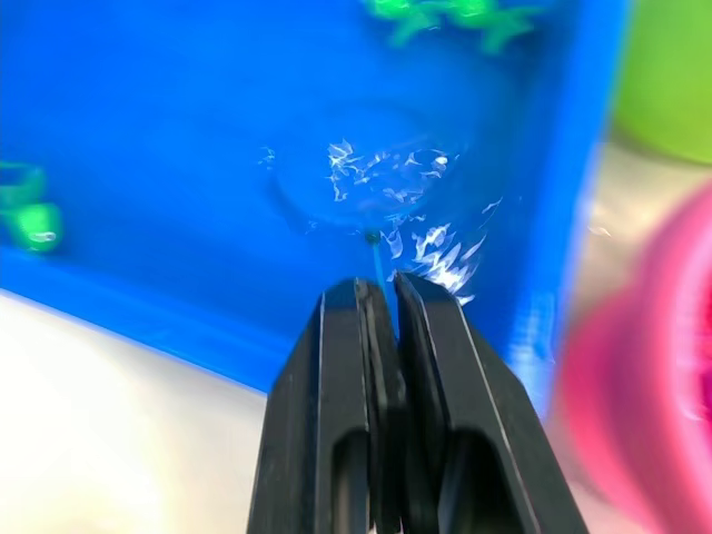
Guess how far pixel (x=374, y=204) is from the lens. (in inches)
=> 6.4 inches
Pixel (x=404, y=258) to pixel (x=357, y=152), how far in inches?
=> 1.9 inches
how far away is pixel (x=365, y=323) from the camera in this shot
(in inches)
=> 2.8 inches
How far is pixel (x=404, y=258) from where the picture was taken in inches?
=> 6.1 inches
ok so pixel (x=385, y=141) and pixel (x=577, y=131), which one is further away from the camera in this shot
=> Pixel (x=385, y=141)
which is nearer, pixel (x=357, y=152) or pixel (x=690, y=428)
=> Pixel (x=690, y=428)
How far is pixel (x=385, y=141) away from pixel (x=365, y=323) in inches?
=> 4.6 inches
